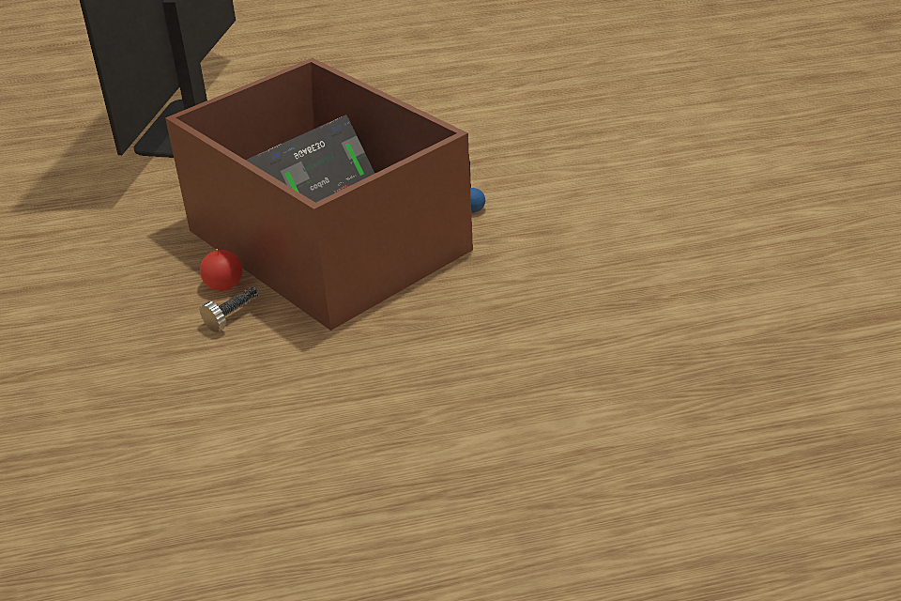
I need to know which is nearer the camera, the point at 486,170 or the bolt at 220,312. The bolt at 220,312 is the nearer one.
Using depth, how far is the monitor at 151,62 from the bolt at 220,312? Straight line: 0.60 meters.
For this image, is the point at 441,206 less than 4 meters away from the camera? Yes.
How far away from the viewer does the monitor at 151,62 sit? 2.11 meters, roughly.
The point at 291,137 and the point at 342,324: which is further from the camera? Farther: the point at 291,137
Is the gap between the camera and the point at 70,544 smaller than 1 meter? No.
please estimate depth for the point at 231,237 It's roughly 1.91 meters from the lens.
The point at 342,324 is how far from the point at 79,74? Roughly 1.12 meters.
